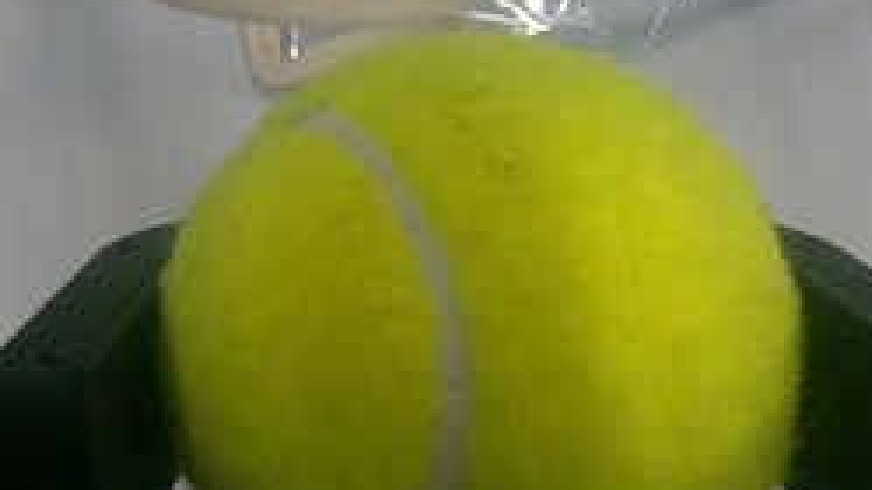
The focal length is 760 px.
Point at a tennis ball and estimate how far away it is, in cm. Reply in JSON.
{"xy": [481, 299], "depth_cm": 6.6}
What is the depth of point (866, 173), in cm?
24.1
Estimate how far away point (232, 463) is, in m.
0.073
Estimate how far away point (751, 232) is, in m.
0.078
